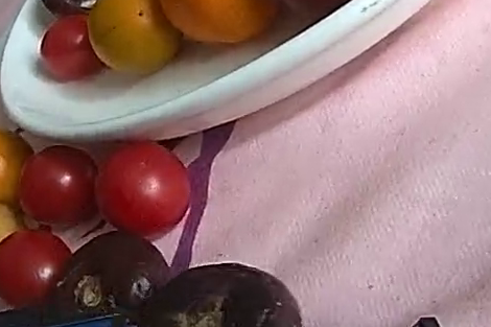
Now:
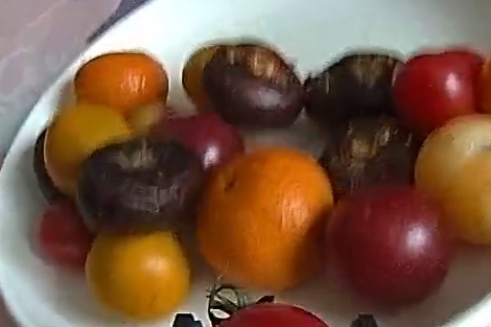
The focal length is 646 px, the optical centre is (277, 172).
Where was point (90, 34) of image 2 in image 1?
out of view
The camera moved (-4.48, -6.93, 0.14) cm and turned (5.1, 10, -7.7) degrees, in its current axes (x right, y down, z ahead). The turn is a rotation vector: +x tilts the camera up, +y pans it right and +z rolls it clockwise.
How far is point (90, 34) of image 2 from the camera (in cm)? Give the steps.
Same point in image 1: out of view, so can't triangulate
Depth ≈ 41.5 cm
